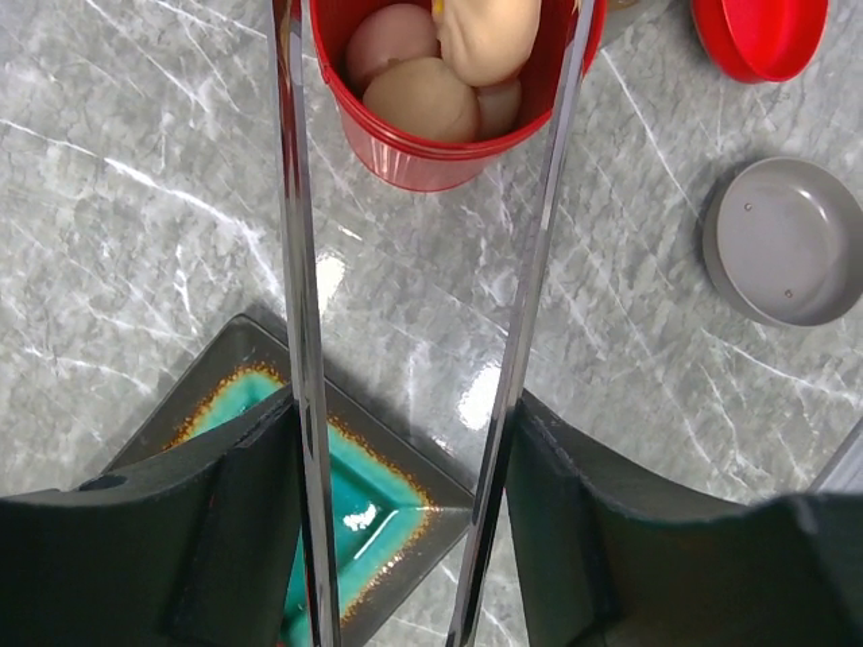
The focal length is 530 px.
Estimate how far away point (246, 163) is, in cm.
32.5
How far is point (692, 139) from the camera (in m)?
0.346
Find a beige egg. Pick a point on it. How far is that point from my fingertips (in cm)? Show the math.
Where the fingertips would meet: pixel (408, 389), depth ≈ 14.9 cm
Beige egg: pixel (418, 95), depth ≈ 24.6 cm
Forward = object depth - fingertip depth = 24.6 - 14.9 = 9.7 cm
Right of the fingertips ≈ 0.1 cm
Down from the fingertips ≈ -12.6 cm
Total distance = √(forward² + right² + down²) = √(9.7² + 0.1² + (-12.6)²) = 15.9 cm
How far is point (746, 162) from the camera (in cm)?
35.2
